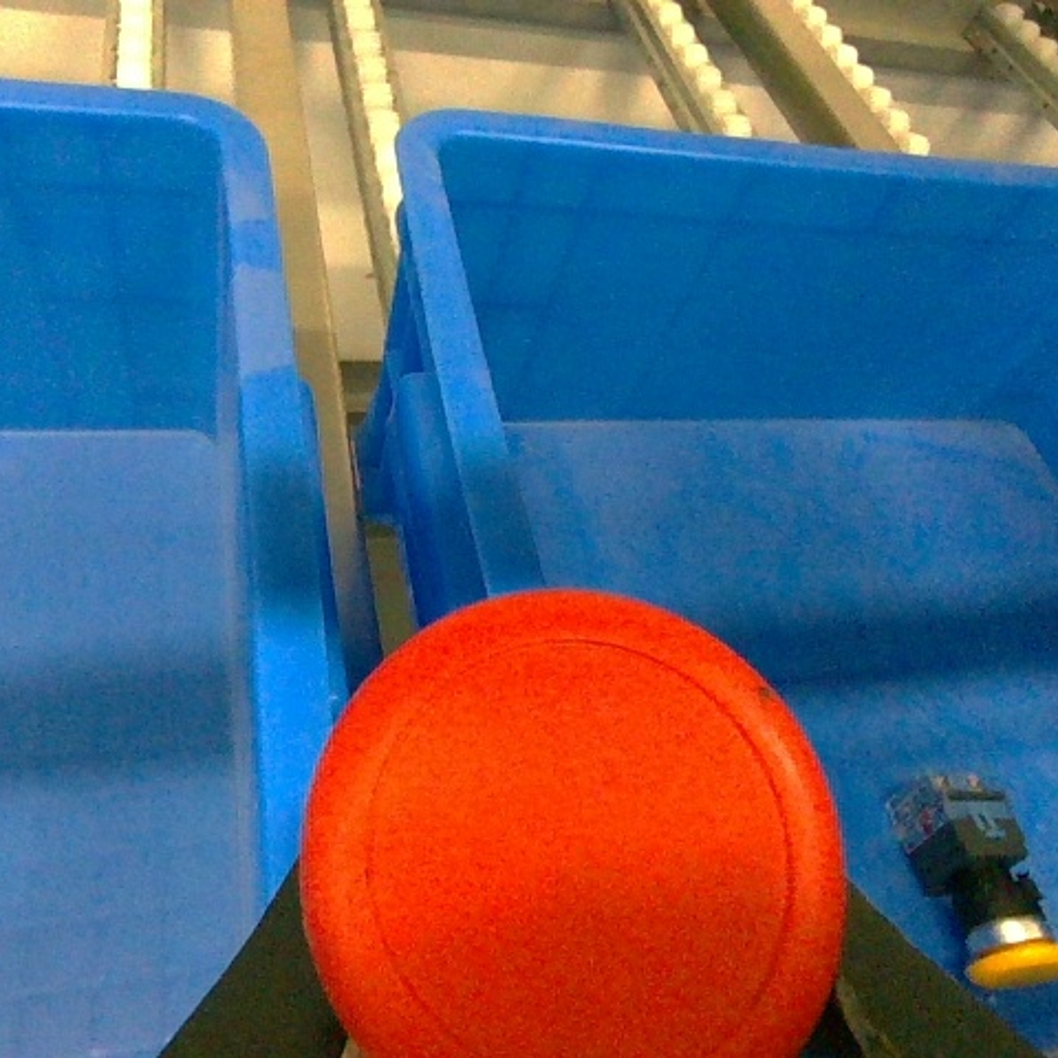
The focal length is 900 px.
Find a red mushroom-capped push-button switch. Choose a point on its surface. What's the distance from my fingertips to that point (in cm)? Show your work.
Where the fingertips would meet: pixel (535, 759), depth ≈ 10.0 cm
Red mushroom-capped push-button switch: pixel (565, 827), depth ≈ 6.4 cm
Ahead = object depth − fingertip depth = 6.4 − 10.0 = -3.6 cm
Right of the fingertips ≈ -0.1 cm
Down from the fingertips ≈ -0.3 cm
Distance = √(ahead² + right² + down²) = √((-3.6)² + (-0.1)² + (-0.3)²) = 3.6 cm
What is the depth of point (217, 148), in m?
0.28
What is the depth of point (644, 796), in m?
0.06
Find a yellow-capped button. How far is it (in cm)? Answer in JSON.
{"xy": [990, 880], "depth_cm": 34.2}
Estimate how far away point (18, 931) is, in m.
0.29
